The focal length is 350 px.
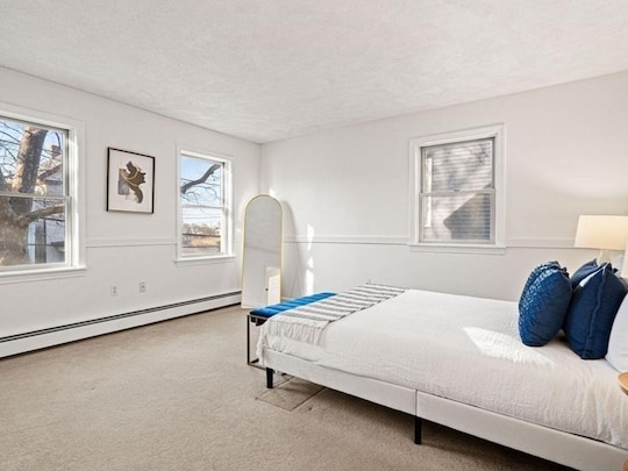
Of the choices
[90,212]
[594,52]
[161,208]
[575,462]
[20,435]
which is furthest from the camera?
[161,208]

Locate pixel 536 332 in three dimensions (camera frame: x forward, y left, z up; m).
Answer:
(1.83, -1.11, -0.49)

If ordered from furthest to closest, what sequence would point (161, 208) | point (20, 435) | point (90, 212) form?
point (161, 208) > point (90, 212) > point (20, 435)

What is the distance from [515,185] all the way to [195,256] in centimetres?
390

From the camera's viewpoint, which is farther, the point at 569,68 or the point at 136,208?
the point at 136,208

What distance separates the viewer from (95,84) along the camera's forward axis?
10.9 ft

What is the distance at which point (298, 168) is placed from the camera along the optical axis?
205 inches

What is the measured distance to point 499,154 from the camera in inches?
149

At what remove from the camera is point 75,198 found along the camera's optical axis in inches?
137

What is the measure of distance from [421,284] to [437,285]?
0.61 feet

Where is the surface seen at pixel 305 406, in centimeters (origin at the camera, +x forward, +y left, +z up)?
(229, 6, -111)

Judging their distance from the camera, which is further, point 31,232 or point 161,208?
point 161,208

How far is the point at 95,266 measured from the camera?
363 cm

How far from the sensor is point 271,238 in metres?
5.16

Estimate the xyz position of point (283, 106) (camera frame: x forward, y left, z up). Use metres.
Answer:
(3.98, 0.35, 1.45)

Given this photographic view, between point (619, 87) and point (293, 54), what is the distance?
9.45ft

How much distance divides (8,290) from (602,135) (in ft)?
18.0

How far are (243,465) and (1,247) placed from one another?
2990 millimetres

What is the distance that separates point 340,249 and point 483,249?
1738mm

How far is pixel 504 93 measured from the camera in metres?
3.68

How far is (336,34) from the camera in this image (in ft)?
8.33

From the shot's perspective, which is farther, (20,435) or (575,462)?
(20,435)

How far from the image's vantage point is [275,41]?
2.61 meters
